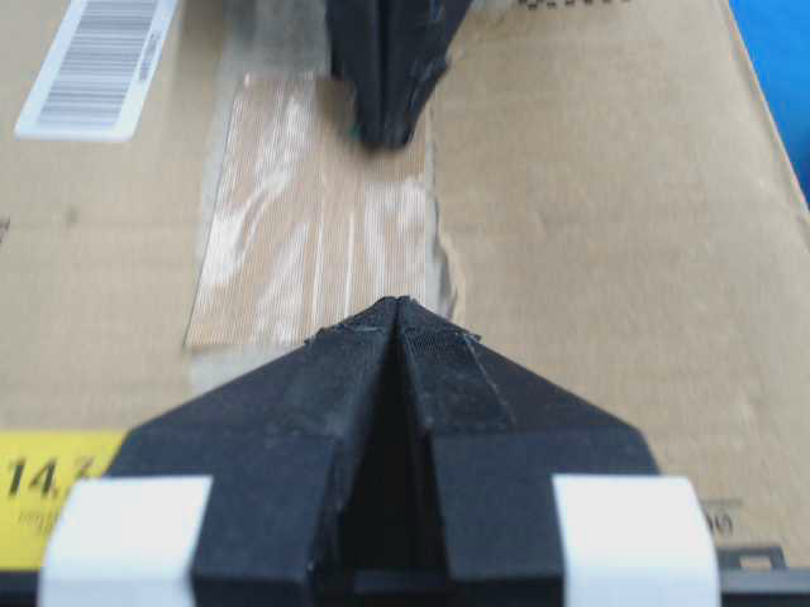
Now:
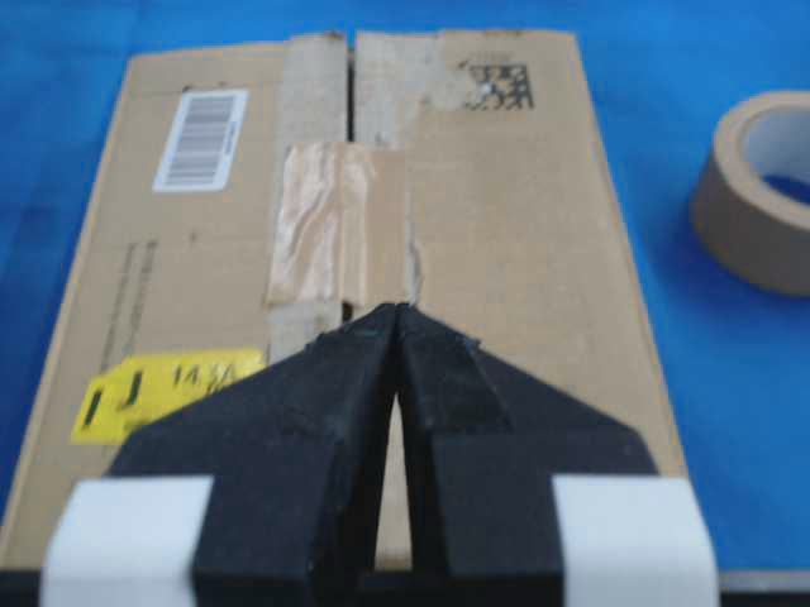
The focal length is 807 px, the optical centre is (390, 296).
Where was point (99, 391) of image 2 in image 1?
out of view
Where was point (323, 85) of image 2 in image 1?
out of view
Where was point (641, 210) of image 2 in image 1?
[778, 42]
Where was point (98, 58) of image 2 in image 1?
out of view
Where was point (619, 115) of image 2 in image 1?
out of view
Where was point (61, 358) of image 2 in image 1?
out of view
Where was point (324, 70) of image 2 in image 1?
out of view
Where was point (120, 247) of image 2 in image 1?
out of view
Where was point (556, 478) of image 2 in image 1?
on the gripper
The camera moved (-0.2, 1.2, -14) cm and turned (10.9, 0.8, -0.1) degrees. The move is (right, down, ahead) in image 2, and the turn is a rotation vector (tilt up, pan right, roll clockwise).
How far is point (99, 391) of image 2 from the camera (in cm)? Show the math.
In image 1: out of view, so can't triangulate
Depth ≈ 24.4 cm
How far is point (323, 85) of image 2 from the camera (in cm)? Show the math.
In image 1: out of view, so can't triangulate
Depth ≈ 34.2 cm
